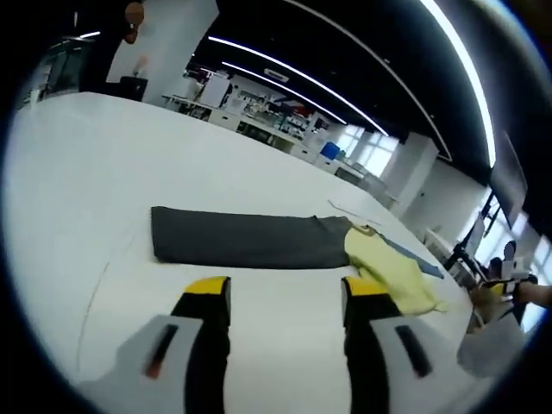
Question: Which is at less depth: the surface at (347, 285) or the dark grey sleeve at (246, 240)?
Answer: surface at (347, 285)

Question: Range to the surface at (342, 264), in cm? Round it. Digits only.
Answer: 29

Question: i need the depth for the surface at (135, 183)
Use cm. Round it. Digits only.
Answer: 22

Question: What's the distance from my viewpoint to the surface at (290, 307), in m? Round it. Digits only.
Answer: 0.18

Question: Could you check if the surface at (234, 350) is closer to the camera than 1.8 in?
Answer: No.

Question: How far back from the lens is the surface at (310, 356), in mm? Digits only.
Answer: 128

